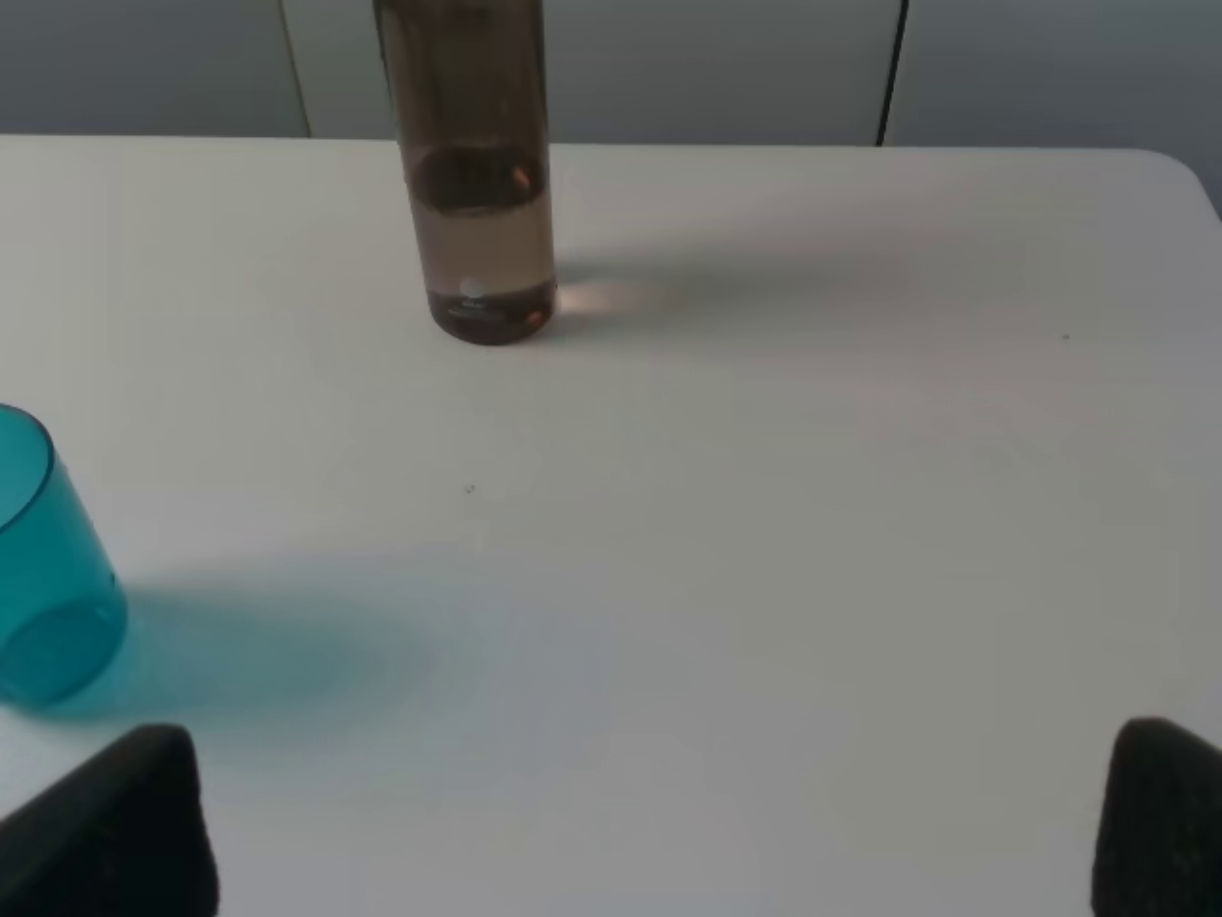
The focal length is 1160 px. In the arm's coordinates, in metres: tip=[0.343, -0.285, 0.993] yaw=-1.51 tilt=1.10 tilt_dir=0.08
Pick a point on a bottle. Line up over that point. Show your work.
Bottle: pixel (464, 58)
Where the gripper would land: below the picture
Gap right in the picture ≈ -0.053 m
Gap up in the picture ≈ 0.347 m
Picture right, in the arm's axes = (cos(yaw), sin(yaw)) = (cos(-1.51), sin(-1.51)) = (0.061, -0.998)
Picture up, in the arm's axes = (-sin(yaw), cos(yaw)) = (0.998, 0.061)
Move = gap right × picture right + gap up × picture up = -0.053 × (0.061, -0.998) + 0.347 × (0.998, 0.061) = (0.343, 0.074) m
New position = tip + move = (0.343, -0.285) + (0.343, 0.074) = (0.686, -0.211) m
Length of the move = √(0.343² + 0.074²) = 0.351 m
Lined up before the move (within 0.02 m)? 0.351 ≥ 0.02, so no
